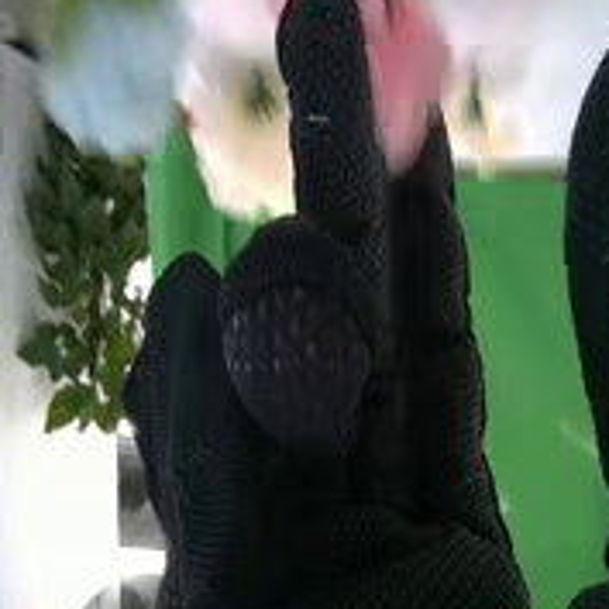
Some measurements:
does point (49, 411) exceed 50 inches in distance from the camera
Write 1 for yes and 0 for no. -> 1
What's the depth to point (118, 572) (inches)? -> 133.7 inches.
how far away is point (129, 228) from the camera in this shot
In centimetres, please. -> 268.0 centimetres.
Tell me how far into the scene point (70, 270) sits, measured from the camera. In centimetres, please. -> 257.9 centimetres.
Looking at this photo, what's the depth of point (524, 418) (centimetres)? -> 110.4 centimetres.
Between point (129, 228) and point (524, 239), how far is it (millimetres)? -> 2415 millimetres.
